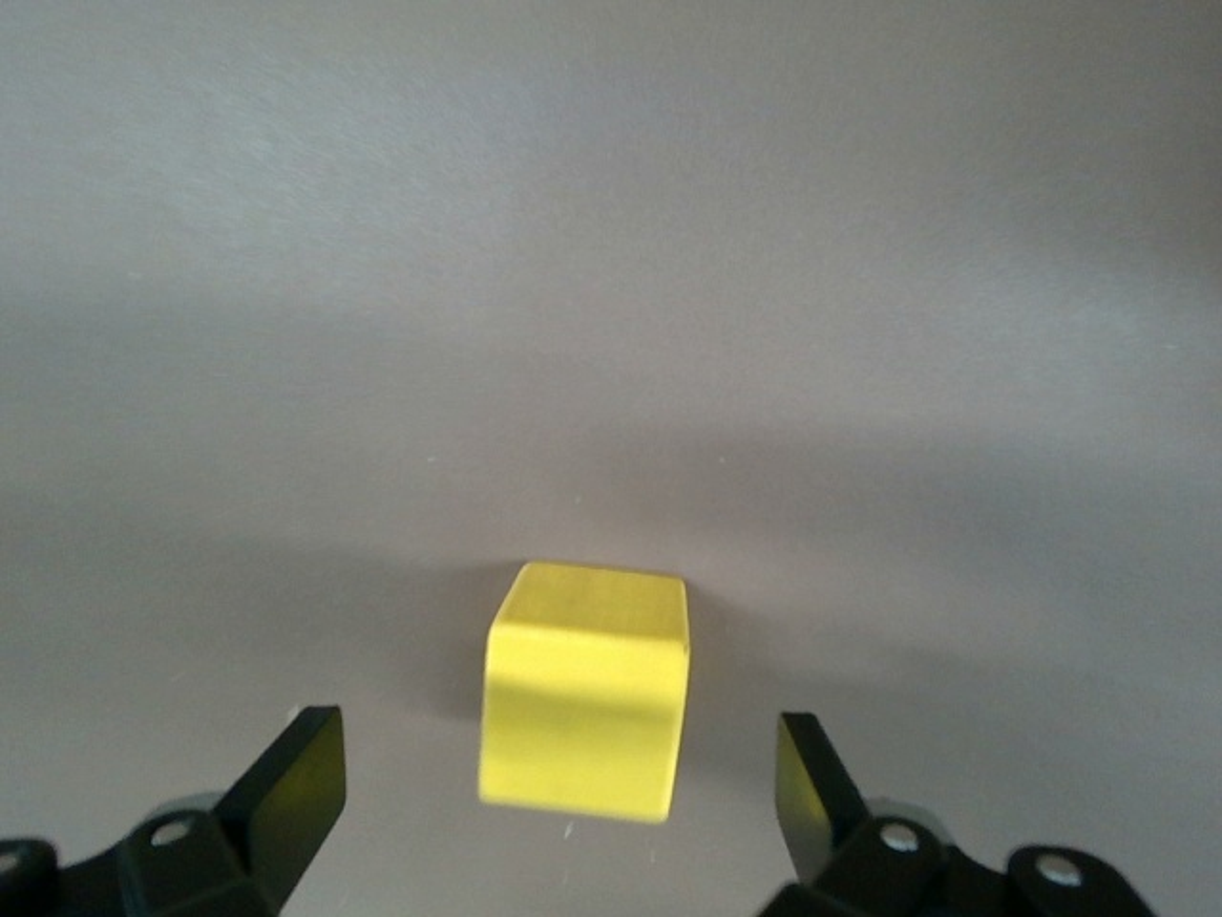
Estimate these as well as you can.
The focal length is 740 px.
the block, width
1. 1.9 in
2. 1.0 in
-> 1. 1.9 in
